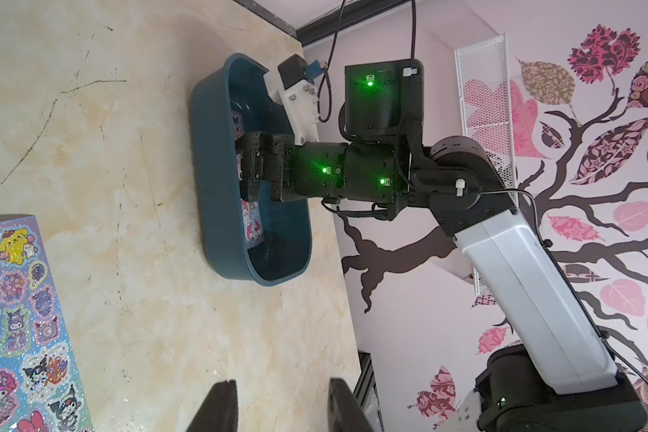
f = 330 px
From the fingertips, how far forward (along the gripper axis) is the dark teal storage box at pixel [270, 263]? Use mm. roughly 308 millimetres
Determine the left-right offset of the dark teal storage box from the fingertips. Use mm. left 6 millimetres
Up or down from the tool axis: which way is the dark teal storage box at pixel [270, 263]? down
